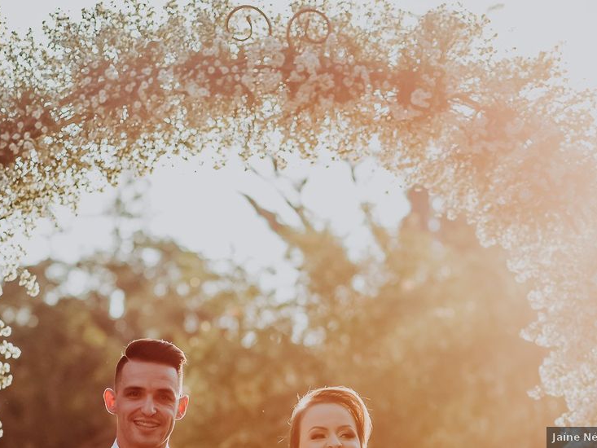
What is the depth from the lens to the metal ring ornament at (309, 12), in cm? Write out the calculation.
Edge pixels: (286, 27), (332, 27)
Physical span across the line of sight: about 35.5 cm
Apparent span = 332 - 286 = 46 px
Focal length: about 890 px
Depth = focal length * physical span / apparent span = 890 * 35.5 / 46 = 686.8 cm
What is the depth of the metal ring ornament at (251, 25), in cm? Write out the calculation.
Edge pixels: (224, 26), (272, 26)
Physical span across the line of sight: about 37.4 cm
Apparent span = 272 - 224 = 48 px
Depth = focal length * physical span / apparent span = 890 * 37.4 / 48 = 693.5 cm
